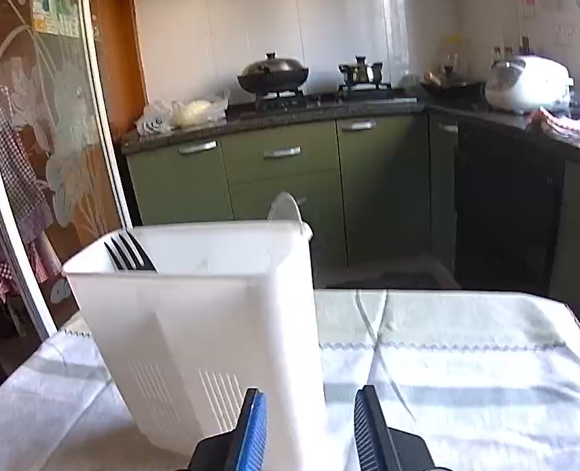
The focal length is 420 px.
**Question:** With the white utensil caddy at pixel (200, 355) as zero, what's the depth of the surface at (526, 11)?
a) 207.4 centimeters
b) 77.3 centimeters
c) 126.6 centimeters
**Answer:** c) 126.6 centimeters

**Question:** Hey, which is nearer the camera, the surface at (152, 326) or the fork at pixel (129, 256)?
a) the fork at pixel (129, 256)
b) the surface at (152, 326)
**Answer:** b) the surface at (152, 326)

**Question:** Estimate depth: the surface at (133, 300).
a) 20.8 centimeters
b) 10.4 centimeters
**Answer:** a) 20.8 centimeters

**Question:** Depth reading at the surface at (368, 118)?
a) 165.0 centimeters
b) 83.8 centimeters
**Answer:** a) 165.0 centimeters

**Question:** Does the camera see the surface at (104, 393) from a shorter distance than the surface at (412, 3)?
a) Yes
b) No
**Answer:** a) Yes

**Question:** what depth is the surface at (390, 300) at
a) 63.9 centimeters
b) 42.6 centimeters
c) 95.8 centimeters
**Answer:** b) 42.6 centimeters

